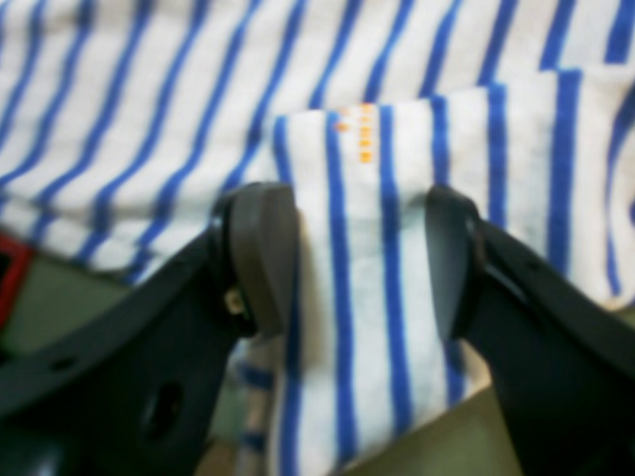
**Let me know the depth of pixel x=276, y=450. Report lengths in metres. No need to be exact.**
0.12m.

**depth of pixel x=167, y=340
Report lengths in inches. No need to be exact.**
3in.

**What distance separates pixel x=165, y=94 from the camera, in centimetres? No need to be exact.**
15cm.

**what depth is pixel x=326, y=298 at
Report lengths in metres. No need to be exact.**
0.13m.

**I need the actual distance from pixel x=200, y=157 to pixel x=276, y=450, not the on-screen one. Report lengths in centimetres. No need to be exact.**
11cm.

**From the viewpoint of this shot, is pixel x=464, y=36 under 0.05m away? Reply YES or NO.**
NO.

